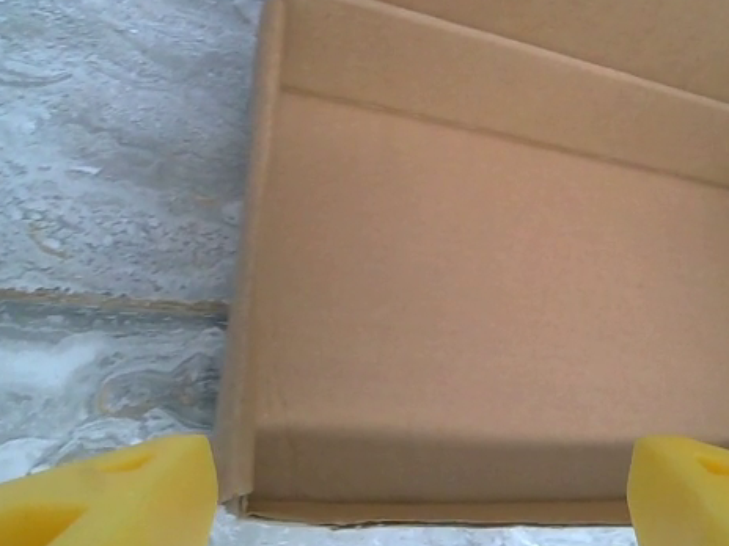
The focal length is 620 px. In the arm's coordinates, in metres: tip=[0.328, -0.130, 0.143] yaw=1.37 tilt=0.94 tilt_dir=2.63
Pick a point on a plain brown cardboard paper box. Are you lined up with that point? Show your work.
Plain brown cardboard paper box: pixel (560, 225)
Spot straight below the gripper: (275, 497)
Offset right in the image ≈ 0.120 m
Offset up in the image ≈ 0.118 m
Image right, in the arm's axes = (cos(yaw), sin(yaw)) = (cos(1.37), sin(1.37)) = (0.199, 0.980)
Image up, in the arm's axes = (-sin(yaw), cos(yaw)) = (-0.980, 0.199)
Move = offset right · image right + offset up · image up = 0.120 · (0.199, 0.980) + 0.118 · (-0.980, 0.199) = (-0.092, 0.141) m
New position = tip + move = (0.328, -0.130) + (-0.092, 0.141) = (0.236, 0.011) m
Length of the move = √((-0.092)² + 0.141²) = 0.168 m
Lined up (within 0.02 m)? 0.168 ≥ 0.02, so no
